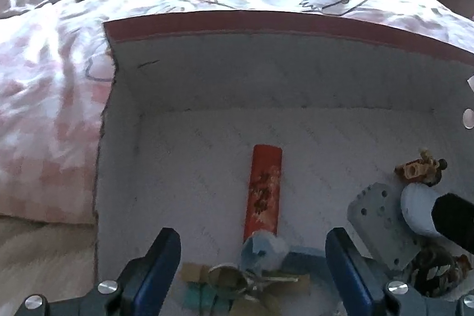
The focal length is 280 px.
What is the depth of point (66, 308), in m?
0.062
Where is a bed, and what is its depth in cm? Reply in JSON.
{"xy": [20, 83], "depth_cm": 18.1}
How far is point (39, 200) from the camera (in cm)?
16.1
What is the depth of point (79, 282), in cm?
15.6
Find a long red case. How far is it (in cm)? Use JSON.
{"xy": [264, 194], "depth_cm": 17.0}
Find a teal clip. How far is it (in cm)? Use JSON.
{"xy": [200, 297], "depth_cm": 14.5}
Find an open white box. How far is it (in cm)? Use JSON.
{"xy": [336, 92], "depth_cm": 20.1}
